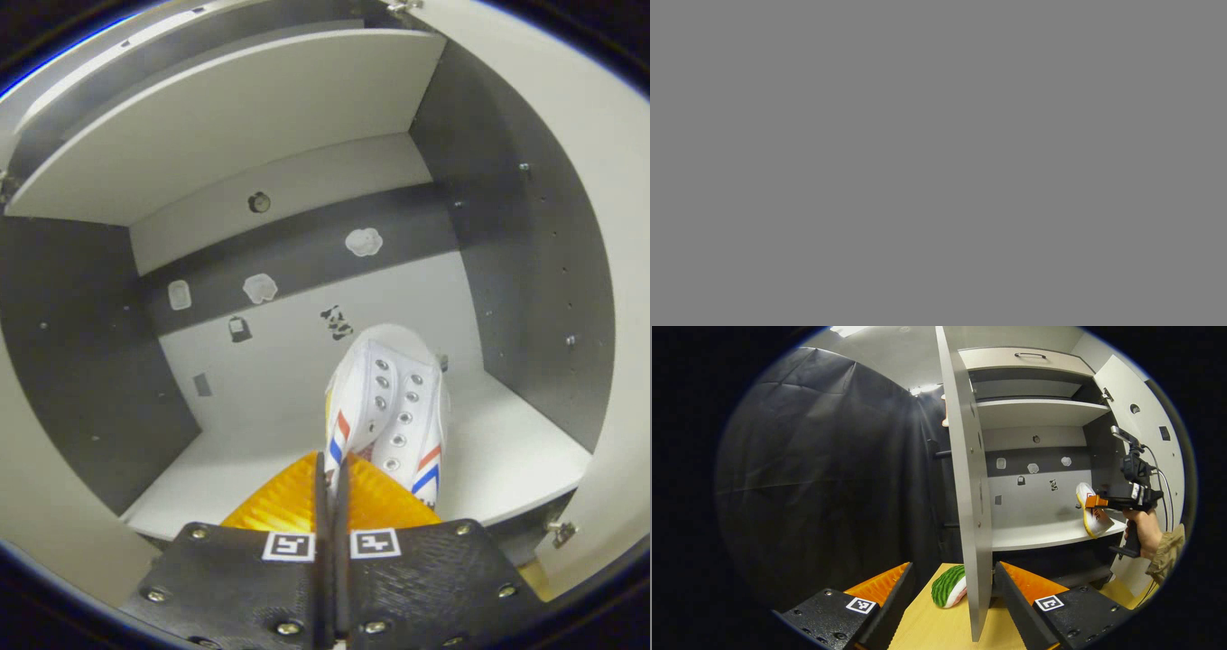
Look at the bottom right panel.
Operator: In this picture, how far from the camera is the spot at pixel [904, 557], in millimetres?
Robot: The camera is 751 millimetres from the spot at pixel [904, 557].
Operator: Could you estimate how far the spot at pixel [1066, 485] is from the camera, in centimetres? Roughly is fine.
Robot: The spot at pixel [1066, 485] sits about 45 centimetres away.
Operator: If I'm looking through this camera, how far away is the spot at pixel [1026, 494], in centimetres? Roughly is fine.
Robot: The camera is 50 centimetres from the spot at pixel [1026, 494].
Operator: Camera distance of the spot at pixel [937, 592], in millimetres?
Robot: Looks like 558 millimetres.
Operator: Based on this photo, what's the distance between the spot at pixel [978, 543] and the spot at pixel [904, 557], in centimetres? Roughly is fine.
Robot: Best guess: 70 centimetres.
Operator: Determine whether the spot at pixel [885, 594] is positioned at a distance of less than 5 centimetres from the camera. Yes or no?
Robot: no
